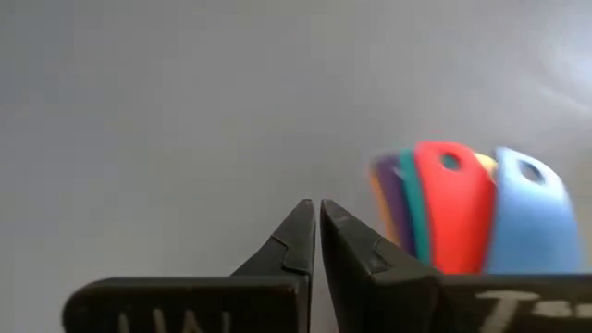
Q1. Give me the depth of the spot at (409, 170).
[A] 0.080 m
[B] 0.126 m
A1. B

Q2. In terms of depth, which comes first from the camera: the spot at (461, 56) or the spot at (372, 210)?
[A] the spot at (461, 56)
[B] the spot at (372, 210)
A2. B

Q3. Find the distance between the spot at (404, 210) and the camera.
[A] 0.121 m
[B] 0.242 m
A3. A

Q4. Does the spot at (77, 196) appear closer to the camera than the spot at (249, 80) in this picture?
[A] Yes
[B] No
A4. A

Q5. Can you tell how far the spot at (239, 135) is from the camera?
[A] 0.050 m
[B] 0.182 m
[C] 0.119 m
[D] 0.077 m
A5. B

